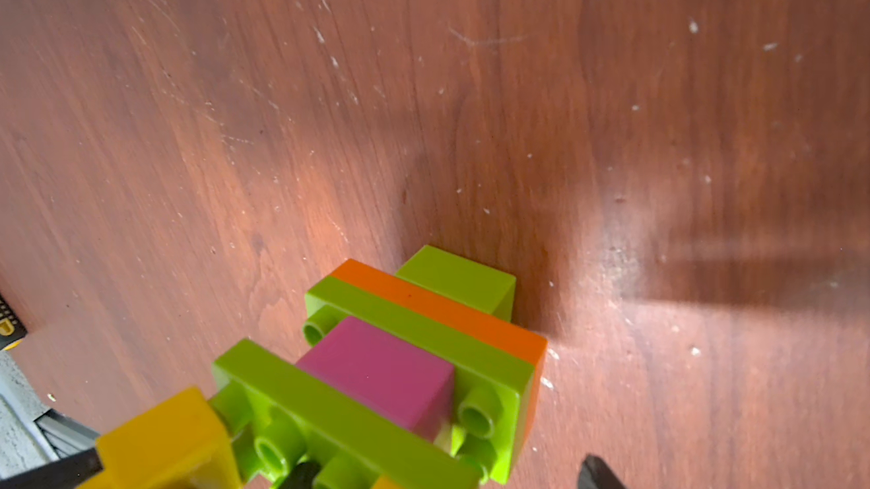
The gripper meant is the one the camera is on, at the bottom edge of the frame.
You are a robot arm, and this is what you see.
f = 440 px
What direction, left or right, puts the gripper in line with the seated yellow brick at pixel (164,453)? Left, judging by the image.
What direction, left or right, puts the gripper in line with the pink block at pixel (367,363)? Left, judging by the image.
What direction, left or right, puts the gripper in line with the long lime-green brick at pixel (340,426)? Left, judging by the image.
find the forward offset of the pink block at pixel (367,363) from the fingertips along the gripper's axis The pink block at pixel (367,363): 0.015 meters.
